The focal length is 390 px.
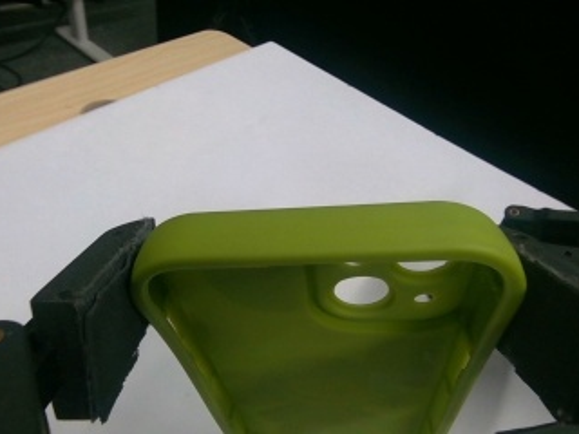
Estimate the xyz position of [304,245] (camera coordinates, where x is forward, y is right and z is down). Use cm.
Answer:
(7.2, 0.3, 0.5)

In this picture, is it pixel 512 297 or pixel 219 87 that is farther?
pixel 219 87

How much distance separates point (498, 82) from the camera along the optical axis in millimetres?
760

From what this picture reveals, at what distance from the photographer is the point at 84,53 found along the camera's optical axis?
1568 mm

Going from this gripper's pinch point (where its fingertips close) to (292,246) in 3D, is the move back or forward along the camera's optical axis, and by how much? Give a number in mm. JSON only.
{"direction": "back", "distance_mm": 42}

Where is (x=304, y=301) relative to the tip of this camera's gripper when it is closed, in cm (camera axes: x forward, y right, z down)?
(-2.5, -0.2, 1.2)

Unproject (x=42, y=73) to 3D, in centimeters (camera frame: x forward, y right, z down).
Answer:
(144.3, -93.4, -54.4)

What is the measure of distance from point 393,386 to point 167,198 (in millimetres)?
238

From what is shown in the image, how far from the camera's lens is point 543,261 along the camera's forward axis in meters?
0.077

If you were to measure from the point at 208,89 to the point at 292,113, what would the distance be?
0.092m

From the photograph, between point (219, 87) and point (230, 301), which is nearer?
point (230, 301)

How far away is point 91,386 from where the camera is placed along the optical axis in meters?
0.069

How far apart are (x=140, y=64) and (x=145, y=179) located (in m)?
0.216

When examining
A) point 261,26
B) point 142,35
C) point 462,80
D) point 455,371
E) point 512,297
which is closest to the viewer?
point 512,297

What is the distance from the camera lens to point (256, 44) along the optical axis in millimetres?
1462

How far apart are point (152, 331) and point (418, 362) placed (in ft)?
0.587

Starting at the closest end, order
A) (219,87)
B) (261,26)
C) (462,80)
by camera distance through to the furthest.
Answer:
(219,87)
(462,80)
(261,26)

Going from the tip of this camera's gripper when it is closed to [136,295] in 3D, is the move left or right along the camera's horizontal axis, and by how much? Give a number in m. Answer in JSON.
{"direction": "left", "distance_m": 0.037}

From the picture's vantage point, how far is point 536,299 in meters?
0.078

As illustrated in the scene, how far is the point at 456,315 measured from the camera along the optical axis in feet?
0.304

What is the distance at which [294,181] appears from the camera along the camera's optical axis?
35.2 centimetres

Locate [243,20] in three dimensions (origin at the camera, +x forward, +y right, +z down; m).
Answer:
(1.463, -0.174, -0.736)

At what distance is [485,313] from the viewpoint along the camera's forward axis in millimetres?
83

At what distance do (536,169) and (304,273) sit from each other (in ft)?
2.708

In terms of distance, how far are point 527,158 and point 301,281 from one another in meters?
0.825

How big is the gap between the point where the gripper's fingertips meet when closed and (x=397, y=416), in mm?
67

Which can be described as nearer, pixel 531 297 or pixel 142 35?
pixel 531 297
